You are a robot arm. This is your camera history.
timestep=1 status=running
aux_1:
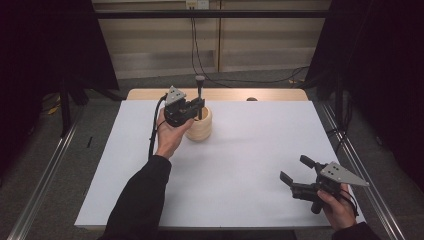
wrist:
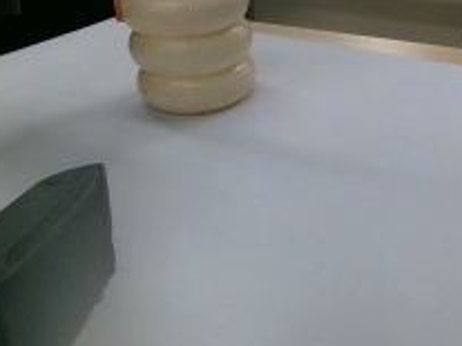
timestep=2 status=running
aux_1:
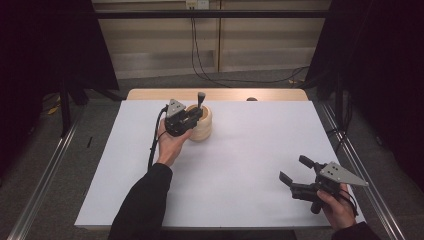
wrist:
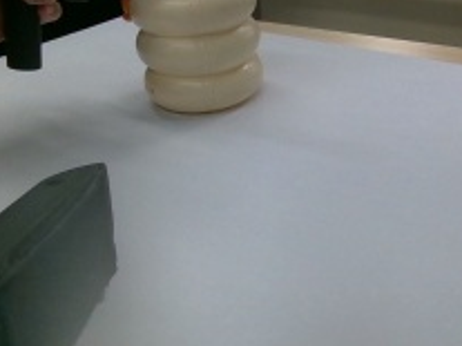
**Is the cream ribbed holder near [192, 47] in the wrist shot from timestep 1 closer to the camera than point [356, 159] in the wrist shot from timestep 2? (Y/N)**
N

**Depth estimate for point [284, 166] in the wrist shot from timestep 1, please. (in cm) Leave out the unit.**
32.0

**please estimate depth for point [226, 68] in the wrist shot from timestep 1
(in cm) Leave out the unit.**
38.6

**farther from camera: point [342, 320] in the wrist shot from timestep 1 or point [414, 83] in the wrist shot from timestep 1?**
point [414, 83] in the wrist shot from timestep 1

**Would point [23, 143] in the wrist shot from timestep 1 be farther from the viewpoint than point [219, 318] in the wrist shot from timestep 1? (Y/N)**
Y

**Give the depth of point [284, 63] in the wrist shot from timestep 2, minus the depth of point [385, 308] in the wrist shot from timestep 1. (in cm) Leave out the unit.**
26.7

